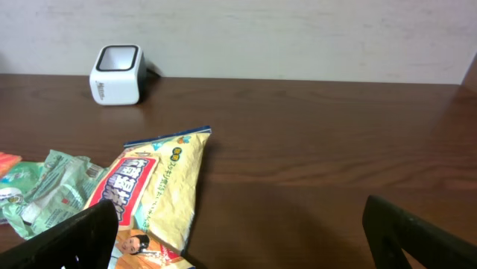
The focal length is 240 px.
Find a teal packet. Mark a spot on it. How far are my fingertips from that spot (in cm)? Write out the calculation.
Where the fingertips would meet: at (235, 222), depth ≈ 9.5 cm
Teal packet: at (55, 200), depth ≈ 23.7 cm
Forward = object depth - fingertip depth = 23.7 - 9.5 = 14.2 cm
Right of the fingertips ≈ -17.9 cm
Down from the fingertips ≈ 3.2 cm
Total distance = √(forward² + right² + down²) = √(14.2² + (-17.9)² + 3.2²) = 23.1 cm
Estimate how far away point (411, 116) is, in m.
0.454
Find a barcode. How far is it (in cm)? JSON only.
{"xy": [93, 171], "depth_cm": 29.3}
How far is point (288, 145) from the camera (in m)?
0.377
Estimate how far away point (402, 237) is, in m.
0.074
